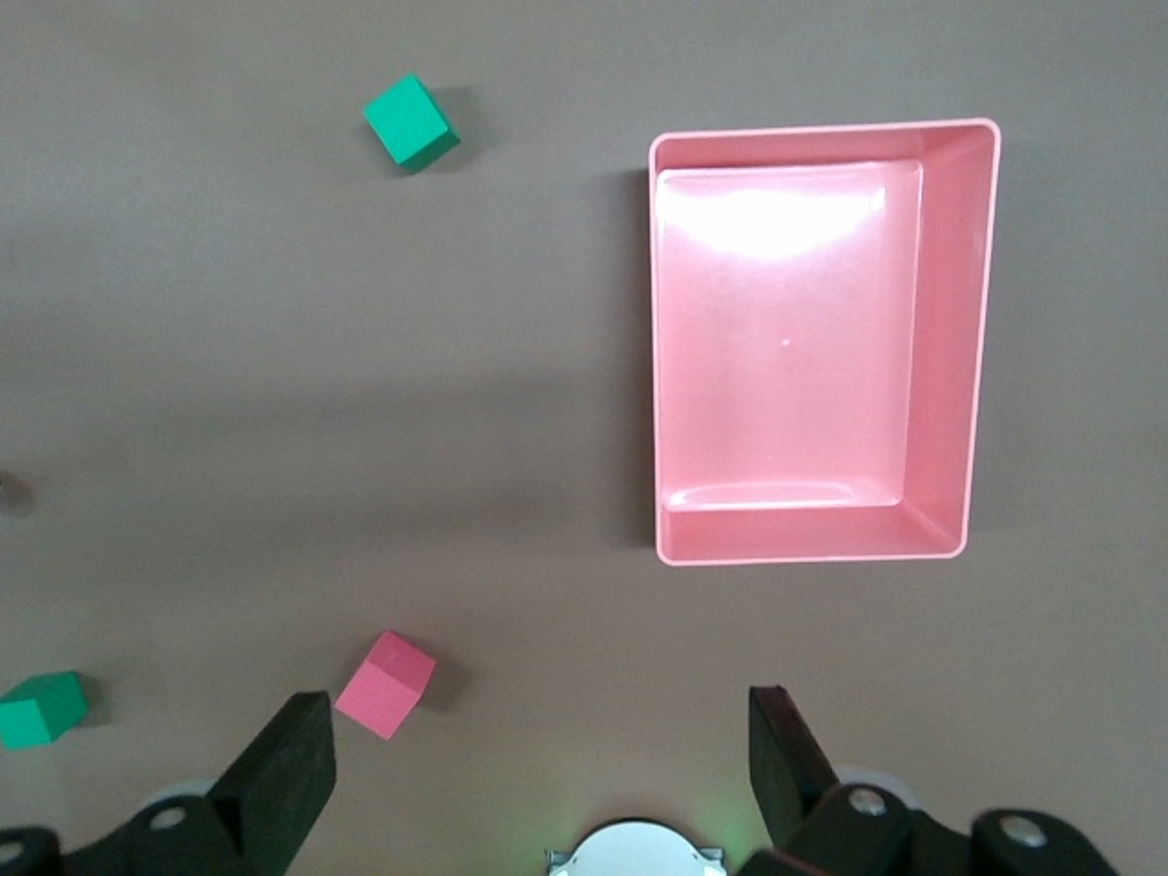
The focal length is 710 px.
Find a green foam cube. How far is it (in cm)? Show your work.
Position in the image: (404, 117)
Edge pixels: (384, 143), (438, 105)
Size in pixels = √((438 − 384)² + (143 − 105)²) = 66 px
Physical size ≈ 5.0 cm
Distance = focal length × physical size ÷ size in pixels = 710 × 5.0 ÷ 66 = 53.8 cm
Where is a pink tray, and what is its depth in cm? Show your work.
Position in the image: (822, 254)
Edge pixels: (653, 345), (980, 338)
Size in pixels = √((980 − 653)² + (345 − 338)²) = 327 px
Physical size ≈ 25.3 cm
Distance = focal length × physical size ÷ size in pixels = 710 × 25.3 ÷ 327 = 54.9 cm
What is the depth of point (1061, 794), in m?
0.71
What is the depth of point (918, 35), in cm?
55.3
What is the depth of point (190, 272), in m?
0.62
